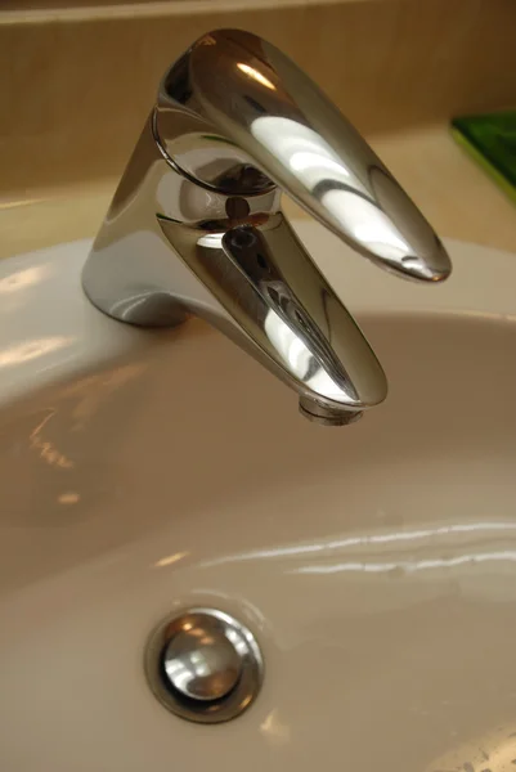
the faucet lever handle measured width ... 0.04 m
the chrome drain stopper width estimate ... 0.06 m
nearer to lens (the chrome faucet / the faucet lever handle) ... the faucet lever handle
